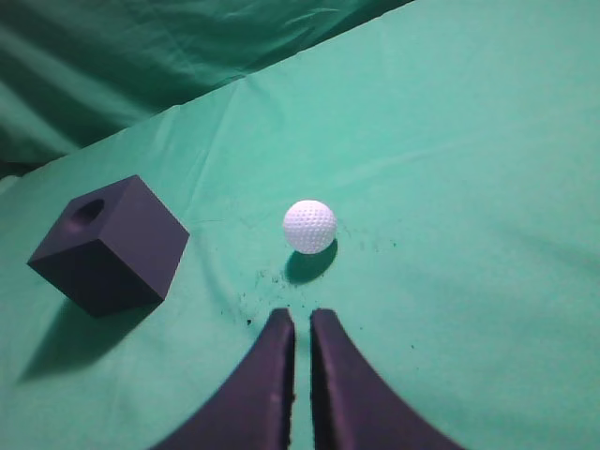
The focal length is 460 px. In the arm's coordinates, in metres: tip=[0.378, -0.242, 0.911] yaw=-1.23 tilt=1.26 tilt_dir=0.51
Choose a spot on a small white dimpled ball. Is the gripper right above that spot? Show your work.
Small white dimpled ball: pixel (308, 226)
Going straight down, the gripper lands at: (429, 448)
Error right in the picture ≈ -0.045 m
Error up in the picture ≈ 0.138 m
Picture right, in the arm's axes = (cos(yaw), sin(yaw)) = (cos(-1.23), sin(-1.23)) = (0.334, -0.942)
Picture up, in the arm's axes = (-sin(yaw), cos(yaw)) = (0.942, 0.334)
Move = error right × picture right + error up × picture up = -0.045 × (0.334, -0.942) + 0.138 × (0.942, 0.334) = (0.115, 0.088) m
Target = tip + move = (0.378, -0.242) + (0.115, 0.088) = (0.493, -0.154) m
Distance to move = √(0.115² + 0.088²) = 0.145 m
Lined up (within 0.02 m)? 0.145 ≥ 0.02, so no
